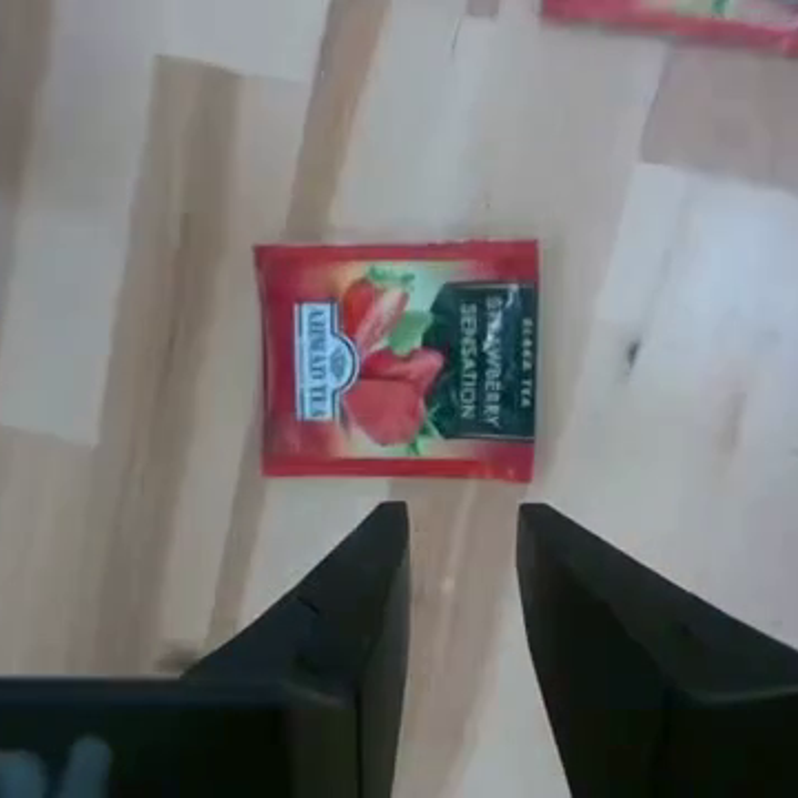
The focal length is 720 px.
The red strawberry sachet located at (x=400, y=362) is how far from the camera? 194mm.
sideways offset the red strawberry sachet located at (x=400, y=362) vs gripper Left by 9mm.
